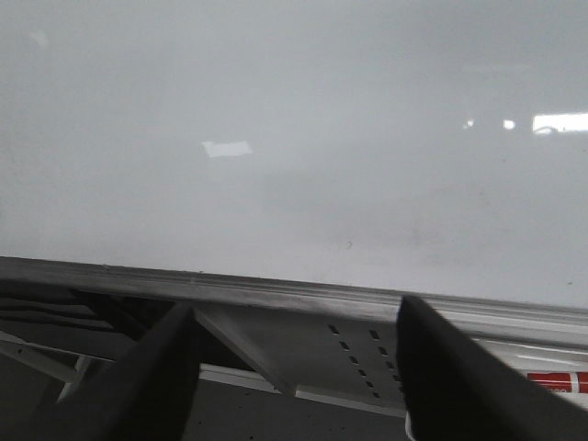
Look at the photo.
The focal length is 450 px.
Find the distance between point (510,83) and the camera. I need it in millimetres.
It's about 200 millimetres away.
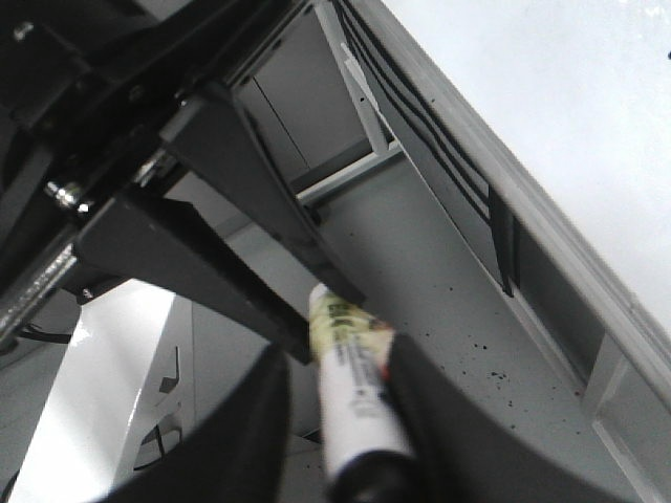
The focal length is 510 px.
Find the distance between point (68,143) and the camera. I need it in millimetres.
It's about 138 millimetres away.
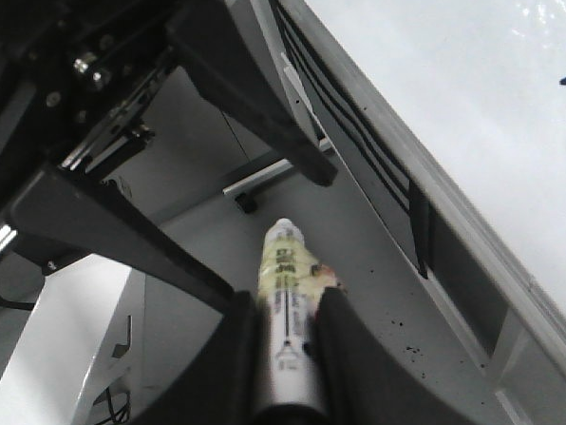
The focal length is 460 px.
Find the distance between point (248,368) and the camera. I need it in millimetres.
It's about 84 millimetres away.
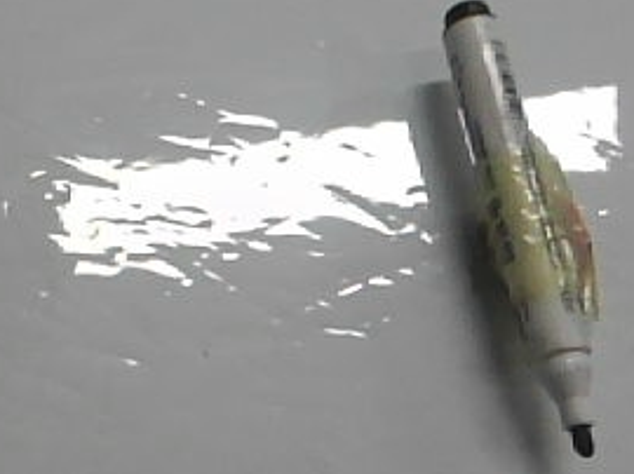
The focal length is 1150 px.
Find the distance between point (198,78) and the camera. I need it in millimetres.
It's about 310 millimetres away.
